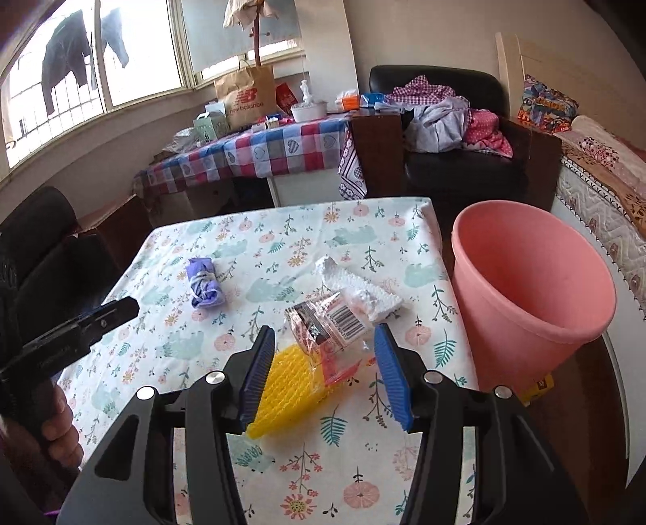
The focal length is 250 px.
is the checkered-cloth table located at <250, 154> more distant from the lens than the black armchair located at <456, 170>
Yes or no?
Yes
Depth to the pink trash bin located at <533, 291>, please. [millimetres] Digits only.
284
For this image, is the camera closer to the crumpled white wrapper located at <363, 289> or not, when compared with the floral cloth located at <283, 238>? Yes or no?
Yes
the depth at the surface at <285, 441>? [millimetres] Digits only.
145
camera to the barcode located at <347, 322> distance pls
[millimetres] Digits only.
164
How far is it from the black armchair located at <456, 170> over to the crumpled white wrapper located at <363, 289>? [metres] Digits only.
0.839
